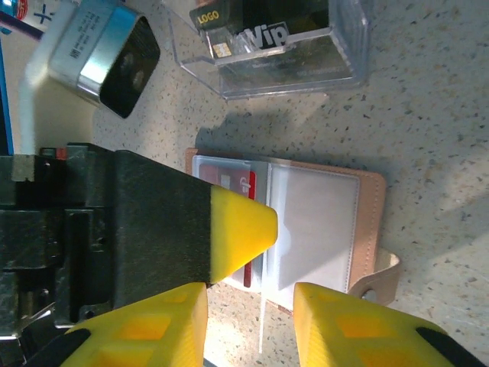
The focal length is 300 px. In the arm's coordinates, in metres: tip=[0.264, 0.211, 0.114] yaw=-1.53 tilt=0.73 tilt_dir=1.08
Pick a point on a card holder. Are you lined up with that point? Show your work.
Card holder: pixel (373, 222)
Spot straight below the gripper: (351, 232)
Error right in the image: about 0.011 m
Error up in the image: about 0.008 m
Image right, in the arm's axes = (cos(yaw), sin(yaw)) = (cos(-1.53), sin(-1.53)) = (0.041, -0.999)
Image up, in the arm's axes = (-sin(yaw), cos(yaw)) = (0.999, 0.041)
Move = error right * image right + error up * image up = 0.011 * (0.041, -0.999) + 0.008 * (0.999, 0.041) = (0.008, -0.011) m
Target = tip + move = (0.264, 0.211) + (0.008, -0.011) = (0.272, 0.200) m
Length of the move = sqrt(0.008^2 + (-0.011)^2) = 0.014 m
Lined up (within 0.02 m)? 0.014 < 0.02, so yes
